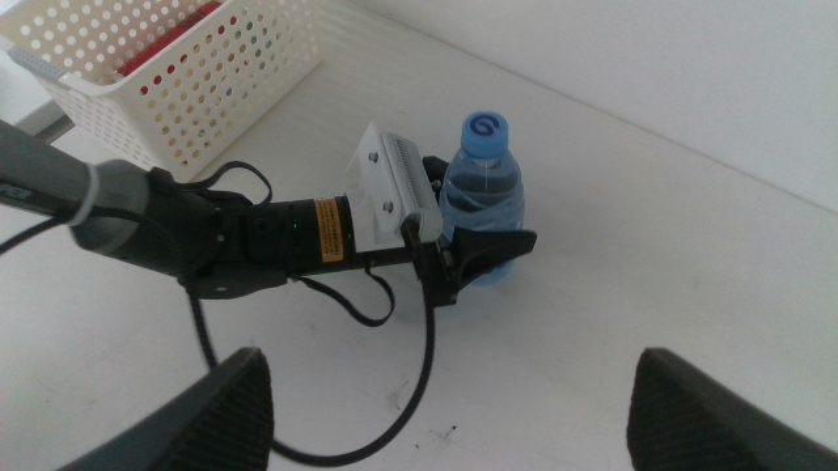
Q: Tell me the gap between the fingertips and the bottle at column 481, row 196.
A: 0.317 meters
